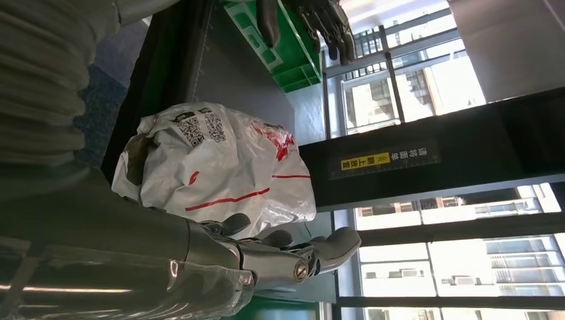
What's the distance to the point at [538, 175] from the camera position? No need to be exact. 43 cm
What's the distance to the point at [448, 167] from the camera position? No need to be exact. 49 cm
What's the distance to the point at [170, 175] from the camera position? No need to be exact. 26 cm
